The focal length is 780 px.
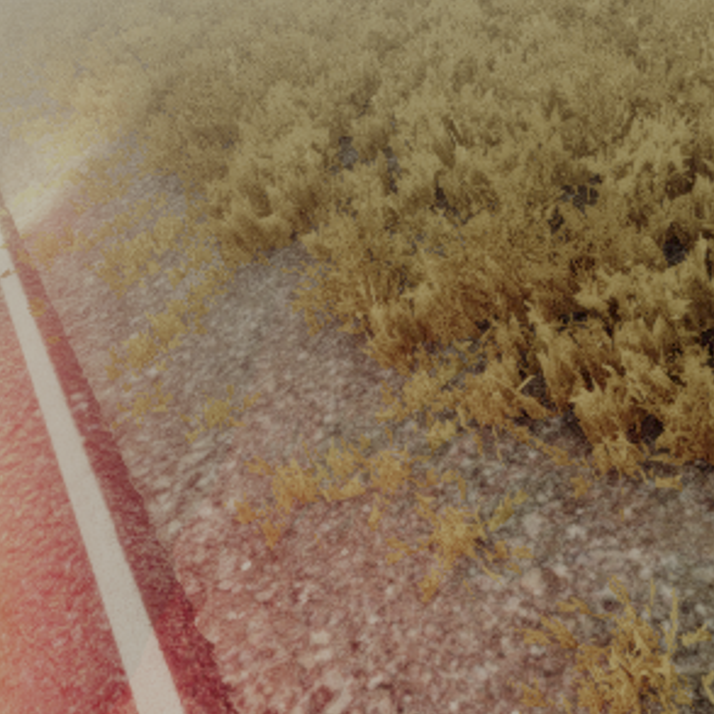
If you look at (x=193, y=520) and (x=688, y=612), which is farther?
(x=193, y=520)

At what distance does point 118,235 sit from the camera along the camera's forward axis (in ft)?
23.3

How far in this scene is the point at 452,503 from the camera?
11.9 ft

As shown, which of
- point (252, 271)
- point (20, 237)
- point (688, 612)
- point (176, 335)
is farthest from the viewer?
point (20, 237)

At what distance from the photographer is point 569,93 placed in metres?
4.72

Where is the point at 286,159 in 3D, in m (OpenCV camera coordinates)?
(-0.57, -1.56, 5.93)

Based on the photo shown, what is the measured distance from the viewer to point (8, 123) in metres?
12.0

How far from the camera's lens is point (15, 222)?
8.29 m

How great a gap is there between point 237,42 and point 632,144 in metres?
6.50

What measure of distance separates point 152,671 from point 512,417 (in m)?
1.95

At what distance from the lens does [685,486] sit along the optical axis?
328cm

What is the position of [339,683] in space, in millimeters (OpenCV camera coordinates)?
(-88, 1238, 3200)

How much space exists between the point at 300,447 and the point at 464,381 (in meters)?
0.99

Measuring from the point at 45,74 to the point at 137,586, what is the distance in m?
11.8

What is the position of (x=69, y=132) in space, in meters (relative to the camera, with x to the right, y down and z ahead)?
(-3.89, -3.04, 9.88)

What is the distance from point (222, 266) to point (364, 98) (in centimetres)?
238

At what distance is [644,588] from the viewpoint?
3.06 meters

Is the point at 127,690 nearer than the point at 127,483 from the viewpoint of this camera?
Yes

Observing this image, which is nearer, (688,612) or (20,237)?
(688,612)

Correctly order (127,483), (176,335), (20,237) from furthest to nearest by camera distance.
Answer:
(20,237) → (176,335) → (127,483)

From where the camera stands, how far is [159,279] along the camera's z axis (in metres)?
6.15

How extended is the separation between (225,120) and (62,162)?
3192 mm

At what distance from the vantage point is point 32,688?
3489 millimetres
